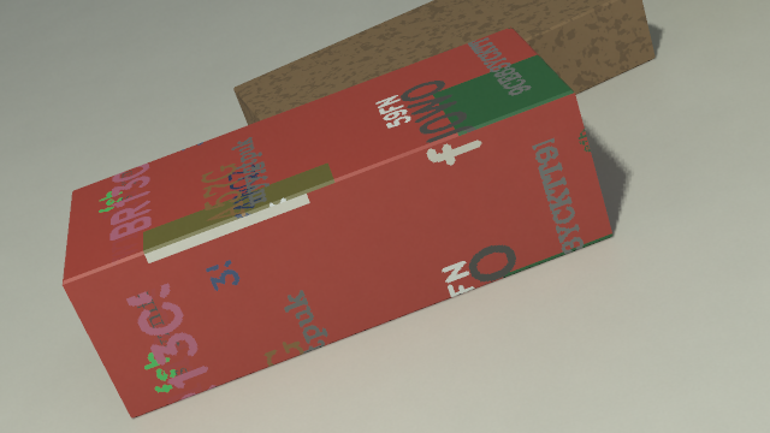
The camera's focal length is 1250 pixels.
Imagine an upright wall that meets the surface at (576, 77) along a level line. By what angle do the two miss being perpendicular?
90 deg.
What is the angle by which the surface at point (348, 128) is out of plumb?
90 deg.
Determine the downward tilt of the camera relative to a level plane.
27 deg.
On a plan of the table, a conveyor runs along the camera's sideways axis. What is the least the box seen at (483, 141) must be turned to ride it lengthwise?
11 deg.
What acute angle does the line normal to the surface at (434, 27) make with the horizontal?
90 deg.
